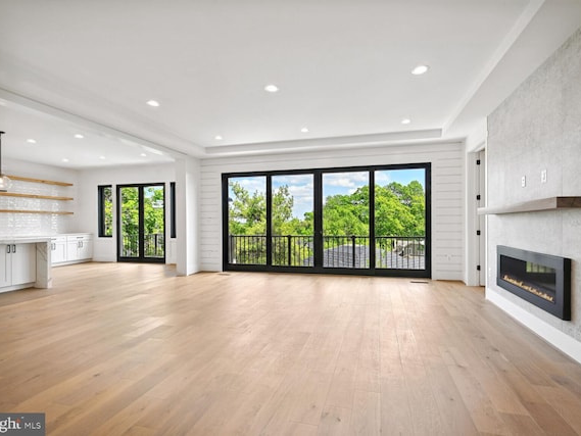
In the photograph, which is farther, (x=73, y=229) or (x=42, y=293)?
(x=73, y=229)

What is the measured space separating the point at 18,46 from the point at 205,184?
15.5 ft

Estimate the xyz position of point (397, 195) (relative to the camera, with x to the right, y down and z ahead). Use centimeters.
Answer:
(219, -46, 636)

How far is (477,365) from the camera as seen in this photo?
2.46 m

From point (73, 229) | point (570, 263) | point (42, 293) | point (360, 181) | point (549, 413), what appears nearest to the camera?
point (549, 413)

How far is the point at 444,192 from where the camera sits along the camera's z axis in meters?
5.97

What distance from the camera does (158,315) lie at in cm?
396

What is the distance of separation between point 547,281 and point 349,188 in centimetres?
411

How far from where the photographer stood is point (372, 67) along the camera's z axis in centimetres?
332

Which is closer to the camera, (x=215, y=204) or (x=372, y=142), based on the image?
(x=372, y=142)

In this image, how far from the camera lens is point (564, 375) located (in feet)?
7.53

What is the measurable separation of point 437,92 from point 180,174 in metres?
5.46

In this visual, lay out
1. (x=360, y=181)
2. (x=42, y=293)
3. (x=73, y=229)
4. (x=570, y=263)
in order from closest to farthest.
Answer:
(x=570, y=263) < (x=42, y=293) < (x=360, y=181) < (x=73, y=229)

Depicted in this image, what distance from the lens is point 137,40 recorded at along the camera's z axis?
284cm

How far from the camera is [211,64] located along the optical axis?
328cm

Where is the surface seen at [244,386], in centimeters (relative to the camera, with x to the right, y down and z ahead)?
(-32, 117, 221)

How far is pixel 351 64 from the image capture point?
3259 mm

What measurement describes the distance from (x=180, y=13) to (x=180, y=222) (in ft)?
17.3

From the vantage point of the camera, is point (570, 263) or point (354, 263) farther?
point (354, 263)

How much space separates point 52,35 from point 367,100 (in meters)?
3.39

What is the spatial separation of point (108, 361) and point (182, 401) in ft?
3.29

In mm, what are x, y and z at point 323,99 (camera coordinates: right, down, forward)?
(439, -1576, 4186)

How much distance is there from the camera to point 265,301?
4.58 m
